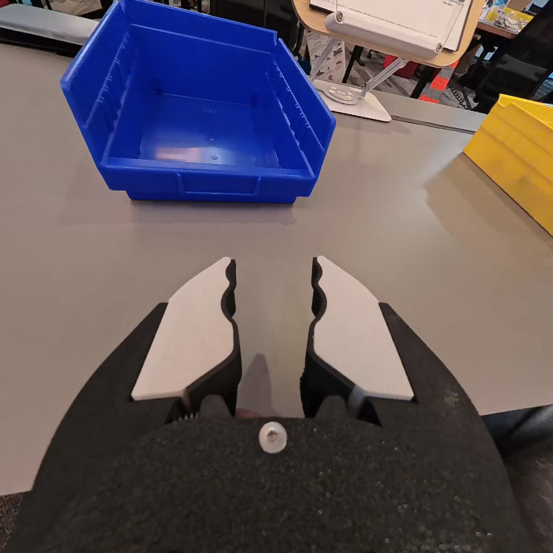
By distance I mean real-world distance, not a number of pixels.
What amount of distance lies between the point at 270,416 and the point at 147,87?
473 millimetres

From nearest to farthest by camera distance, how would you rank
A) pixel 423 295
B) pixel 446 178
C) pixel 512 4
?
pixel 423 295
pixel 446 178
pixel 512 4

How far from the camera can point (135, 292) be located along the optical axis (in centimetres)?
19.3

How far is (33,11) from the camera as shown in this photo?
39.6cm

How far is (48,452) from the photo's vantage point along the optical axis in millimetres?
50

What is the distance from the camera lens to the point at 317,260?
0.12 metres

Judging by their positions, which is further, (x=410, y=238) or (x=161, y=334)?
(x=410, y=238)

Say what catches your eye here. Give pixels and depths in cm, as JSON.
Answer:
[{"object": "grey table", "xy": [374, 239], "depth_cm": 29.1}, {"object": "blue box", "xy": [191, 125], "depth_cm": 34.9}]

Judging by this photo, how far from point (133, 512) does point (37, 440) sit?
157 millimetres

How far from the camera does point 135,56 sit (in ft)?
1.05

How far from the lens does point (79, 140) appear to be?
0.28m

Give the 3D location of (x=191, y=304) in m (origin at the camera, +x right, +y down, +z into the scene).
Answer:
(-0.033, 0.011, 0.091)

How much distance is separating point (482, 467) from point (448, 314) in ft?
0.80

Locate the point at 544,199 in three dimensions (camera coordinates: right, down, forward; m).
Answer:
(0.445, -0.128, 0.386)

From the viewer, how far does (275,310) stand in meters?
0.21

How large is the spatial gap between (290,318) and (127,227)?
0.18 metres

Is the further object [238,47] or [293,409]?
[238,47]

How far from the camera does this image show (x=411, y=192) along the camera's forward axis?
1.224 ft
